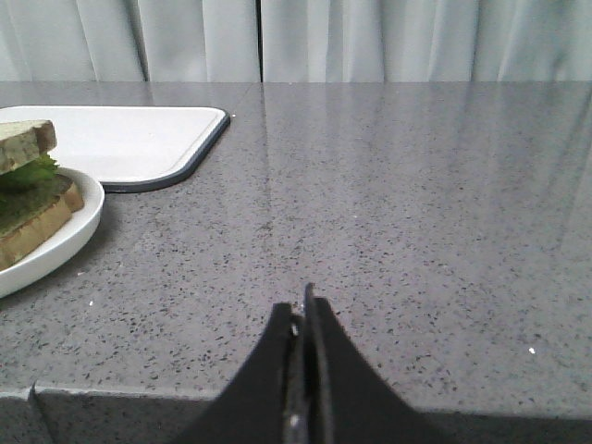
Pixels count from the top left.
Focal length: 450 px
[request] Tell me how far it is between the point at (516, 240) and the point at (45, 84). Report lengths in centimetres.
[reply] The actual distance between the point at (516, 240) and the point at (45, 84) is close to 74.7 cm.
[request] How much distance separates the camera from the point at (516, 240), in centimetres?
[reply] Looking through the camera, the point at (516, 240) is about 30.0 cm away.
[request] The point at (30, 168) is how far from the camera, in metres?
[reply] Seen from the camera, the point at (30, 168) lies at a depth of 0.311 m.
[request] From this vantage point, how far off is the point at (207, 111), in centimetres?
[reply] The z-distance from the camera to the point at (207, 111) is 57.3 cm.
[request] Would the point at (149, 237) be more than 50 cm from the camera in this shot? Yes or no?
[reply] no
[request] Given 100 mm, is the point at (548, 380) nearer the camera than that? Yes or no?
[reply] no
